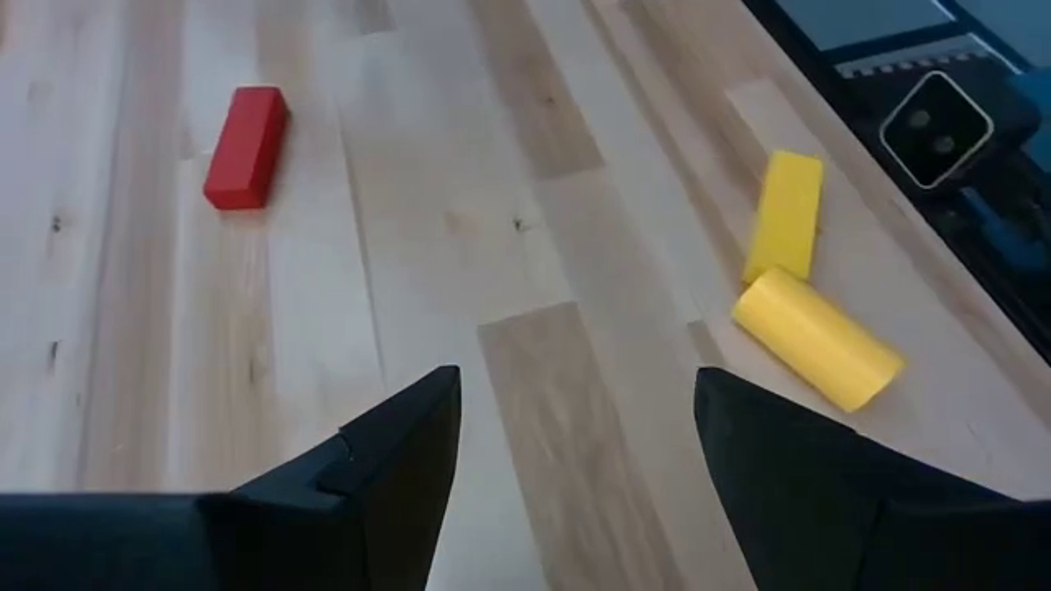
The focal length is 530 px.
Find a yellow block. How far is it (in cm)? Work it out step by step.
Position in the image: (818, 342)
Endpoints: (794, 369), (838, 311)
Size in the image = √((838 − 794)² + (369 − 311)²) = 73 px
Physical size ≈ 2.8 cm
Distance = focal length × physical size ÷ size in the image = 530 × 2.8 ÷ 73 = 20.3 cm
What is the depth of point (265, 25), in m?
0.34
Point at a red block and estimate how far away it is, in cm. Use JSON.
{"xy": [257, 117], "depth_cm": 28.0}
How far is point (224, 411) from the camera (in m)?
0.22
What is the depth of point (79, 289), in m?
0.25
